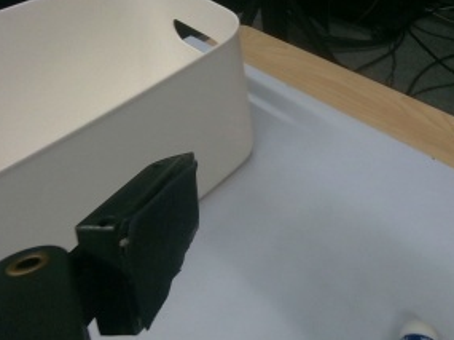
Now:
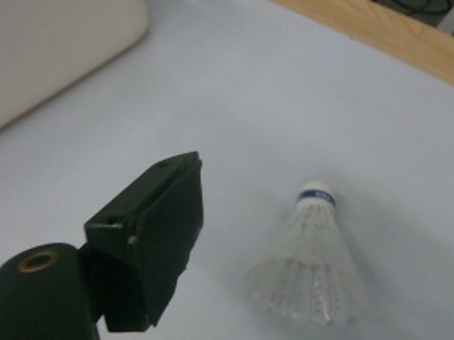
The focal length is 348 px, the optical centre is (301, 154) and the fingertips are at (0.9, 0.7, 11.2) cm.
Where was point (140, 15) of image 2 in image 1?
[248, 137]
